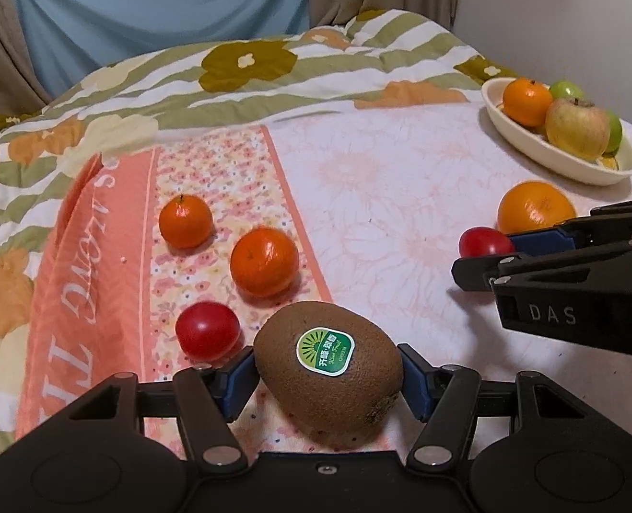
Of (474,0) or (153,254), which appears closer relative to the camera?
(153,254)

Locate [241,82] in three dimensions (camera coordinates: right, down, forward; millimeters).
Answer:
(-184, -431, 797)

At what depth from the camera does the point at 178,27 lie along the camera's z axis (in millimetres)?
1134

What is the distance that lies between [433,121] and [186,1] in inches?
50.88

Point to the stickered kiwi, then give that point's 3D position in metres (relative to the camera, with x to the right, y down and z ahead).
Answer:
(328, 365), at (0.004, 0.037, 0.119)

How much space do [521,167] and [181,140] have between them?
64.0 centimetres

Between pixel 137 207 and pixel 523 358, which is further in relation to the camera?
pixel 137 207

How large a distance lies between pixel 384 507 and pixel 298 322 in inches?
3.55

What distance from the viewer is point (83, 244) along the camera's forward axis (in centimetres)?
21.2

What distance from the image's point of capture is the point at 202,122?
0.696 m

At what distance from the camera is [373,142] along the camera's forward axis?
12.16 inches

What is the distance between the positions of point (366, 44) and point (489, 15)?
0.551m

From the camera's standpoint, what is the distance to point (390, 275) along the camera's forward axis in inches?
8.40

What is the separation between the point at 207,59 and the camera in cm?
86.8

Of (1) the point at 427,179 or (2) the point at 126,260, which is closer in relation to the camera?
(2) the point at 126,260

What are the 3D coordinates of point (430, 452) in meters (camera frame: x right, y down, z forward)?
(0.022, 0.038, 0.060)

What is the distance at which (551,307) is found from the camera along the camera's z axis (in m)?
0.097

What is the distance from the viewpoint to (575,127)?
251mm
